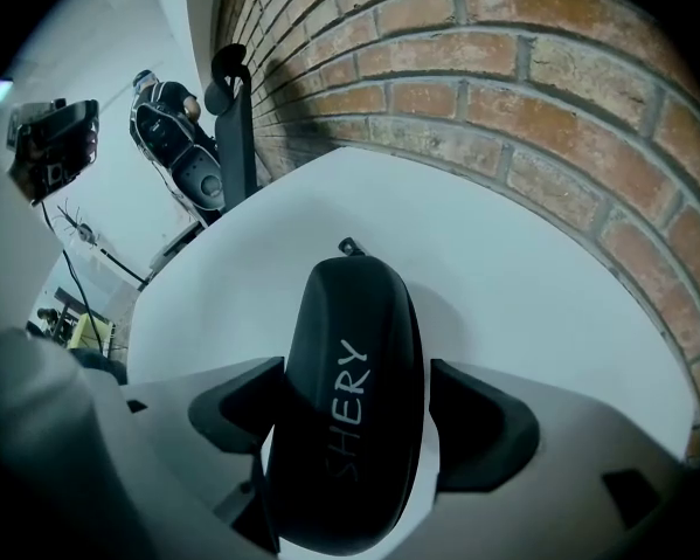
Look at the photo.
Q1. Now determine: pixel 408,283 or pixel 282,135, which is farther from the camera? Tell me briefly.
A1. Pixel 282,135, I'd say.

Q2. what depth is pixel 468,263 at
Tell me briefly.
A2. The camera is 139 millimetres from pixel 468,263.

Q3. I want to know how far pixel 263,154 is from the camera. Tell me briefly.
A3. Roughly 1084 millimetres from the viewpoint.

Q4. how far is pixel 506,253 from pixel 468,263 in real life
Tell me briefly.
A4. Close to 45 millimetres.

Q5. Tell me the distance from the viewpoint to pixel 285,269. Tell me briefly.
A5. Around 180 millimetres.

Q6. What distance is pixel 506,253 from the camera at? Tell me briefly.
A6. I'd say 133 millimetres.

